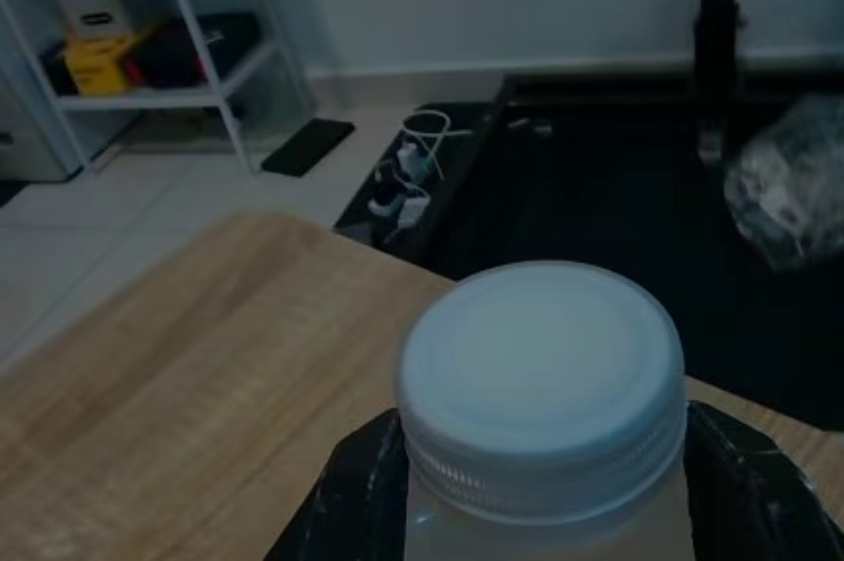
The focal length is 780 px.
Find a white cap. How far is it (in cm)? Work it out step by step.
Position in the image: (538, 377)
Endpoints: (397, 393), (684, 393)
Apparent size = 684 - 397 = 287 px
Actual size ≈ 3.4 cm
Distance from the camera = focal length × actual size / apparent size = 780 × 3.4 / 287 = 9.2 cm
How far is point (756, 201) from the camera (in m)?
1.278
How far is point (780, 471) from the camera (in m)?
0.083
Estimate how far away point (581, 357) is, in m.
0.094
